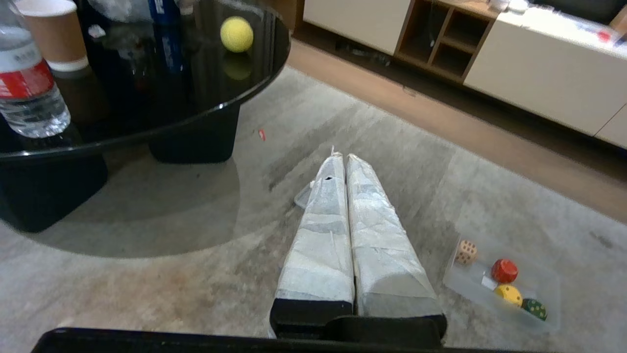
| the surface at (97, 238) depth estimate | 80.9 cm |
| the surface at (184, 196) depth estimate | 94.1 cm |
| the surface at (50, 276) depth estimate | 72.5 cm |
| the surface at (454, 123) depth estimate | 145.0 cm |
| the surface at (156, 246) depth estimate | 81.8 cm |
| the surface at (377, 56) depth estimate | 183.5 cm |
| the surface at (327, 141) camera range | 121.5 cm |
